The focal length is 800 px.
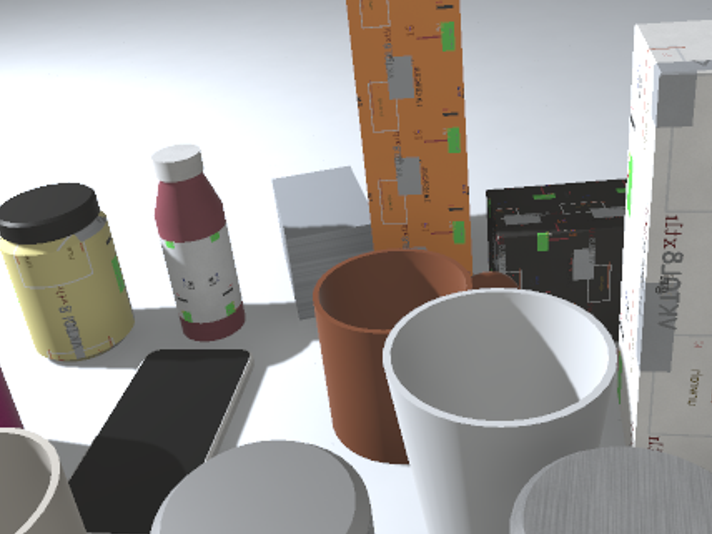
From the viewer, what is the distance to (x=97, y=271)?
1.679 feet

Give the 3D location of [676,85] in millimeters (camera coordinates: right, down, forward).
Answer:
(117, -66, 291)

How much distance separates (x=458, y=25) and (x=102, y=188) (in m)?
0.493

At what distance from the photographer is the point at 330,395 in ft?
1.415

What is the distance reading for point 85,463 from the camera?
1.432 ft

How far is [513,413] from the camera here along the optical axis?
0.368 meters

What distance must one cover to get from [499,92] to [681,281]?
623mm

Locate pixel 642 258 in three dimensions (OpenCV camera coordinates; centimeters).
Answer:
(12.2, -0.4, 34.0)

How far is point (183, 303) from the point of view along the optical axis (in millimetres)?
528

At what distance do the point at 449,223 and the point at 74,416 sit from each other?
0.252m

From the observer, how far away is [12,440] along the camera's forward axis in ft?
1.065

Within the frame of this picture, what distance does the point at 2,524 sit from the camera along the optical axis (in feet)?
1.141

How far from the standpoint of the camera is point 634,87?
35.6 centimetres
